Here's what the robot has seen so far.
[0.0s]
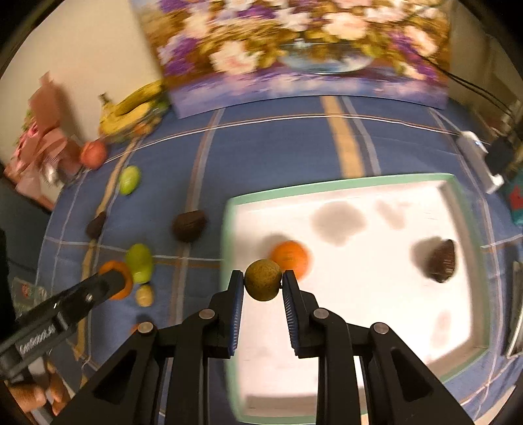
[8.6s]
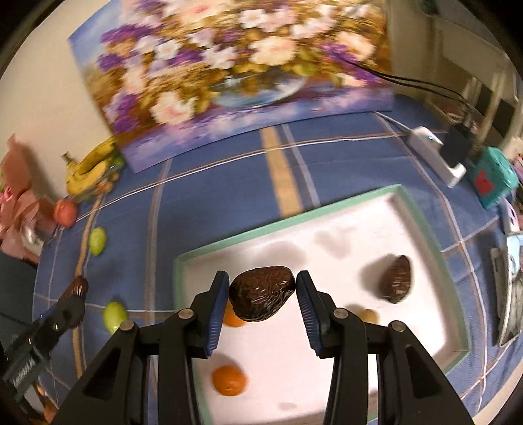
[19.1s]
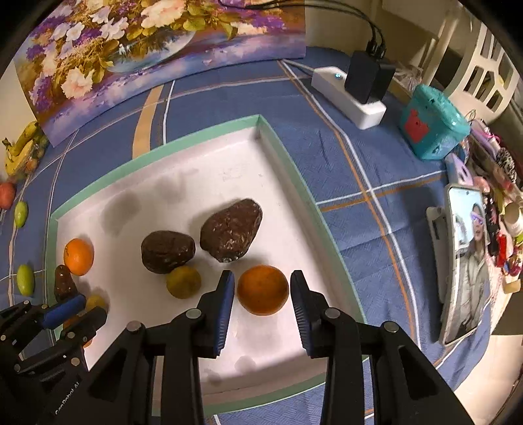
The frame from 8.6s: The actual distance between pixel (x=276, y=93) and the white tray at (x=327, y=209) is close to 0.229 m.
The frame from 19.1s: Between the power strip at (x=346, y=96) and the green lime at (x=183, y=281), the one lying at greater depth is the power strip.
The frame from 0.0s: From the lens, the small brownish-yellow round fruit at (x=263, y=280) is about 0.110 m away.
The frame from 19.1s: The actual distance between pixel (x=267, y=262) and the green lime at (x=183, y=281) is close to 0.065 m.
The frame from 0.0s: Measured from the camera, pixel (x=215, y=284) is 0.203 m away.
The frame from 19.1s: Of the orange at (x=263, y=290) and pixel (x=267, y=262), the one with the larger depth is pixel (x=267, y=262).
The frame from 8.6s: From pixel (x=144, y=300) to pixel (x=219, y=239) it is 0.138 m.
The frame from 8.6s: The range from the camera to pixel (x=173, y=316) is 0.072 m.
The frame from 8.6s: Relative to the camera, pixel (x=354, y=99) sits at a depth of 0.296 m.
